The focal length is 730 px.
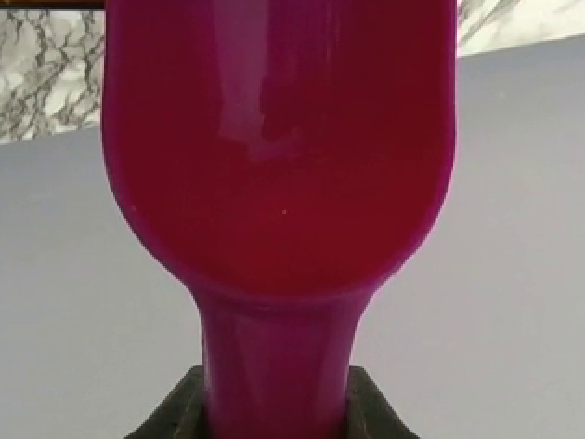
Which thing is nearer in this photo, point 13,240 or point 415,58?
point 415,58

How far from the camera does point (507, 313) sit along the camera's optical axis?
1.287 feet

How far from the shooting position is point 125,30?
0.340ft

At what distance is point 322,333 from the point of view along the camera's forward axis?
106mm

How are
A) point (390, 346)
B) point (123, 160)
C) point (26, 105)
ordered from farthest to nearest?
point (390, 346)
point (26, 105)
point (123, 160)

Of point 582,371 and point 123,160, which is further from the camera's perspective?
point 582,371

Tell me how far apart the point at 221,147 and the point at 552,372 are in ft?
1.10

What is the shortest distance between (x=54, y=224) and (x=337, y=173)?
0.27m

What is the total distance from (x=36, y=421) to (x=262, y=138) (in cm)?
26.5

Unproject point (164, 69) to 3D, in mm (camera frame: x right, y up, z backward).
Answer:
(-18, 20, -103)

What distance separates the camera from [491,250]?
0.40m

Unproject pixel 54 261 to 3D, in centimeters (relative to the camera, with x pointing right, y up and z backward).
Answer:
(-11.1, -2.0, -34.3)

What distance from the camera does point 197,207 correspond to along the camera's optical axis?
0.10m

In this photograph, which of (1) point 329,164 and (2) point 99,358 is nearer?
(1) point 329,164

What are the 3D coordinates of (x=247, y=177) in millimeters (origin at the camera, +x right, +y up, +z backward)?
(-6, 6, -103)

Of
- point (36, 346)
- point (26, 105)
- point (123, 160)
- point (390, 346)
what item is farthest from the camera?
point (390, 346)

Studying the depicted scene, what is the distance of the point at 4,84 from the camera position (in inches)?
10.38

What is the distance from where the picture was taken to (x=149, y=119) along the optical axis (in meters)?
0.10

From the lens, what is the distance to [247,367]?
0.11 metres

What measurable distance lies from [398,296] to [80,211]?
0.17 meters

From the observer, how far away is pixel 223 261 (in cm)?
10.3

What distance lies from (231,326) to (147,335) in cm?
24.8
